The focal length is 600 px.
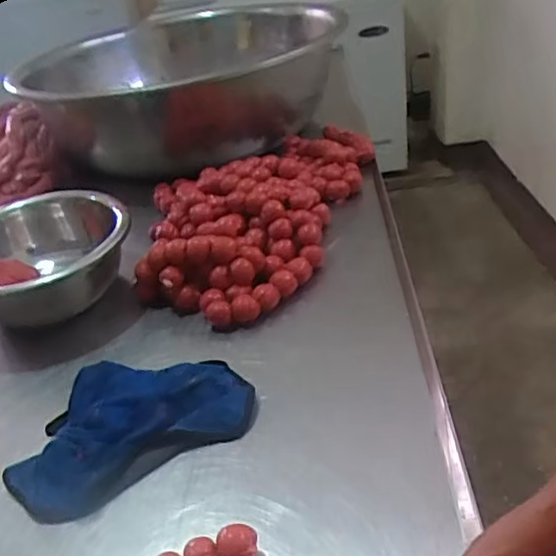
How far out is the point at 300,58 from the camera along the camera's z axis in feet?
3.692

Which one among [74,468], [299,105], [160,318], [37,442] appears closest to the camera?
[74,468]

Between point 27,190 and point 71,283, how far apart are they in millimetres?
428

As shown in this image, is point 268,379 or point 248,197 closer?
point 268,379

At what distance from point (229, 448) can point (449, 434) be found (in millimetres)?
225

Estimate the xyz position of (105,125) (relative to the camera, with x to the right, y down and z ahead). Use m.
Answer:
(-0.327, -0.289, 1.137)

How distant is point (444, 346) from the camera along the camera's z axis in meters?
1.938

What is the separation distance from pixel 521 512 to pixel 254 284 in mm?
523

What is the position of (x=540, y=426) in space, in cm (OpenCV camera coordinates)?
(70.4, 39.7, 161.6)

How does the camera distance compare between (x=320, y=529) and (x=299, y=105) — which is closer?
(x=320, y=529)

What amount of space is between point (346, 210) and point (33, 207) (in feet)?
1.684

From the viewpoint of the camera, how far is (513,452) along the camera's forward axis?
1564 mm

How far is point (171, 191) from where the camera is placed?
1.104 m

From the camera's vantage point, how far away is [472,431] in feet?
5.317

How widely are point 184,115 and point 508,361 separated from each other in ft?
4.140

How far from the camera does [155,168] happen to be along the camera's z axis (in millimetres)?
1244

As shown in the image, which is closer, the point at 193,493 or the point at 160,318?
the point at 193,493

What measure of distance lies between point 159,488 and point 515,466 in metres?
1.212

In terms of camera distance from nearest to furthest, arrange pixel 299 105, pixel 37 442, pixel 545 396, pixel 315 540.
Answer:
pixel 315 540 → pixel 37 442 → pixel 299 105 → pixel 545 396

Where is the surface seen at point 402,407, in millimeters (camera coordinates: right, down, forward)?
(147, 152, 708)

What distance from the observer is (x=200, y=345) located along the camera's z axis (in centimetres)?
79.1

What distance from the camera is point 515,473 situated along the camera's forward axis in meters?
1.518

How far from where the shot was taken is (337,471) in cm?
60.7
